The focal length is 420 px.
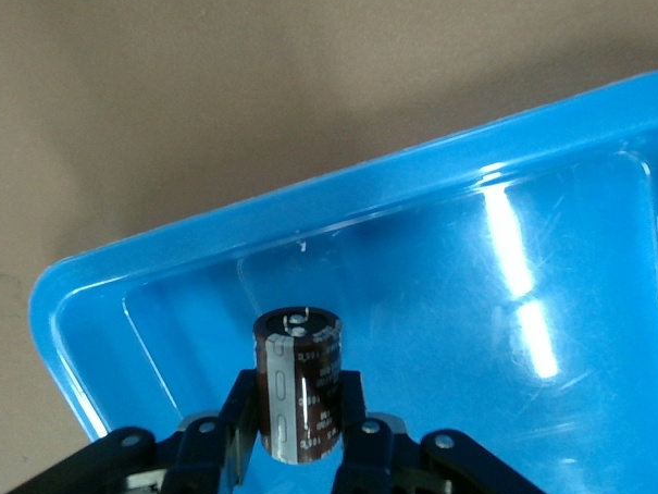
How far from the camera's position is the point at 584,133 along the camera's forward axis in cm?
11.2

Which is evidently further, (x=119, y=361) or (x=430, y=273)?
(x=119, y=361)

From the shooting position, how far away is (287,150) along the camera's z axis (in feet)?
0.523

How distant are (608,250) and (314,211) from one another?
0.346 ft

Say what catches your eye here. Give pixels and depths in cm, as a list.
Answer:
- electrolytic capacitor (297, 383): 13.0 cm

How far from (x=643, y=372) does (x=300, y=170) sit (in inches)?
6.04

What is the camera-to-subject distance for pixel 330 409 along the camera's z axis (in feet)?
0.446

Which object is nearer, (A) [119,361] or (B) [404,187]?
(B) [404,187]

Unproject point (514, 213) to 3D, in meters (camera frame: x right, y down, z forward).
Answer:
(0.066, -0.012, 0.151)

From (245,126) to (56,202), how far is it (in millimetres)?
95

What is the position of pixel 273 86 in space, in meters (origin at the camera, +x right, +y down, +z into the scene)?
(-0.020, -0.058, 0.152)

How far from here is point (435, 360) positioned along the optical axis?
0.577ft

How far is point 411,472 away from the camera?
0.349 ft

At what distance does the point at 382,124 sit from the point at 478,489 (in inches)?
4.51

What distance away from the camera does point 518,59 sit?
0.138 metres

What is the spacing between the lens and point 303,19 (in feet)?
0.471

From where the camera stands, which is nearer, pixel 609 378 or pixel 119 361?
pixel 609 378

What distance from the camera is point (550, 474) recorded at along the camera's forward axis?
0.187m
